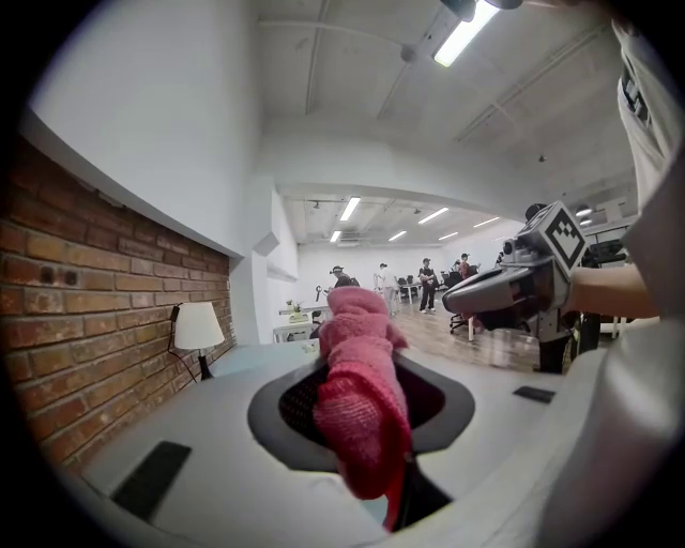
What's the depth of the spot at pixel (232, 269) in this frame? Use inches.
42.1
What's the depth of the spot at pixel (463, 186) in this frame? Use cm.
197.2
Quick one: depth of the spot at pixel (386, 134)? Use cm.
168.1
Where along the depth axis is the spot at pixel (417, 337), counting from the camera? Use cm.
266.2
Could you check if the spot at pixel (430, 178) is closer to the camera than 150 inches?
yes
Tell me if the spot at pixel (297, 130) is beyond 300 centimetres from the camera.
no
